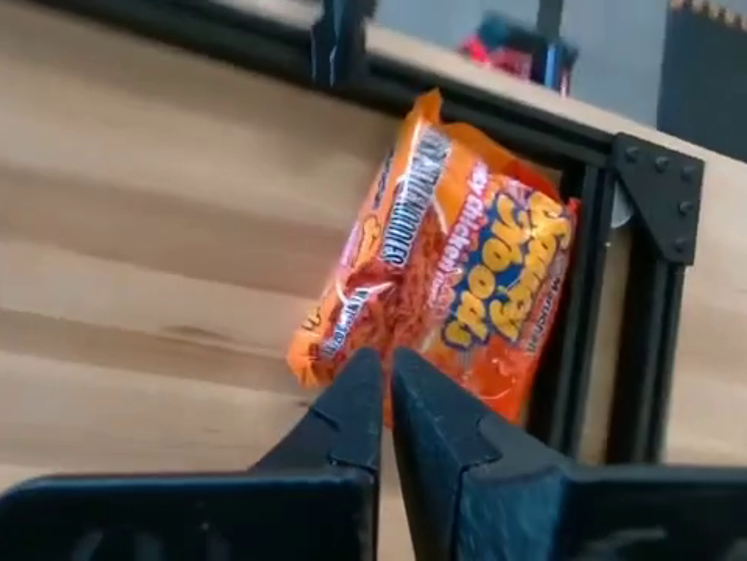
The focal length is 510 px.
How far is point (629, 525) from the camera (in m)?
0.04
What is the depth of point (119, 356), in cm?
21.3
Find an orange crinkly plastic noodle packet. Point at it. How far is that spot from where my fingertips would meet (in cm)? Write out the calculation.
Where the fingertips would meet: pixel (390, 368), depth: about 10.9 cm
Orange crinkly plastic noodle packet: pixel (445, 281), depth: about 21.6 cm
Forward = object depth - fingertip depth = 21.6 - 10.9 = 10.7 cm
Right of the fingertips: about 3.4 cm
Down from the fingertips: about -1.9 cm
Distance = sqrt(forward^2 + right^2 + down^2) = sqrt(10.7^2 + 3.4^2 + (-1.9)^2) = 11.4 cm
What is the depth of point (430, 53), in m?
0.25
